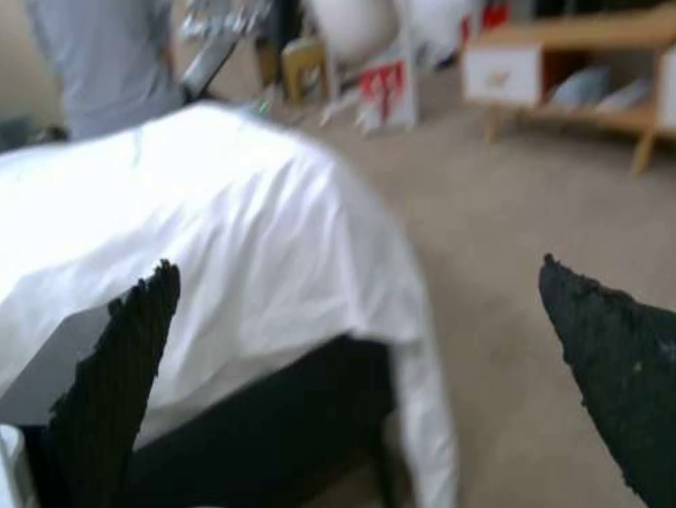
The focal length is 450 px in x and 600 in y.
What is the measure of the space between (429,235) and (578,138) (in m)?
0.917

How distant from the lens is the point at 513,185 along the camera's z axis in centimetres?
184.7

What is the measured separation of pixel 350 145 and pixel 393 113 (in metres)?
0.306

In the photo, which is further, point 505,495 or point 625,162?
point 625,162

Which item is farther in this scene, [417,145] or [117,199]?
[417,145]

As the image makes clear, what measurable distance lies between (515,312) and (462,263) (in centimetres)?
29.0

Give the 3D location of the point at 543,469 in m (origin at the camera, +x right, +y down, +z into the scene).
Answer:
(0.397, 0.311, 0.846)

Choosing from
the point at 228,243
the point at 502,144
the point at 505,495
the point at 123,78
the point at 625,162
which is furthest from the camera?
the point at 502,144

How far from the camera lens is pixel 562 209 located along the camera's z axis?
5.259 feet

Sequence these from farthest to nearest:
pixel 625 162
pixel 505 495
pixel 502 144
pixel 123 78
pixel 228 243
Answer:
1. pixel 502 144
2. pixel 625 162
3. pixel 123 78
4. pixel 505 495
5. pixel 228 243

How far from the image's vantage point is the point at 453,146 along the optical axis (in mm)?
2386

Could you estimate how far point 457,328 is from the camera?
1230mm

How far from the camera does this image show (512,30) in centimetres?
211.0

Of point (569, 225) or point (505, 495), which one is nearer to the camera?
point (505, 495)

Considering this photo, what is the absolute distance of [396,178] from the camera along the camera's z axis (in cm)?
221.4

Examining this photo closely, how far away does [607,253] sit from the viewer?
1.338 m

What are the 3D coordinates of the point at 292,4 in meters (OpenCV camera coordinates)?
(-0.399, -1.684, 4.052)

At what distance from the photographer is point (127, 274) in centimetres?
56.3

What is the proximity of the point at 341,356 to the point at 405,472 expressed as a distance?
31.2cm

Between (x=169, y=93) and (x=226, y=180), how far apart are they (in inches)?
40.11

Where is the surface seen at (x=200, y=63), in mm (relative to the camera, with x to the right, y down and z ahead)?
(-909, -953, 2981)

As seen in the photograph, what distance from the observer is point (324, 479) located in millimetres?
939

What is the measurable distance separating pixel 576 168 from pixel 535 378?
3.477 ft
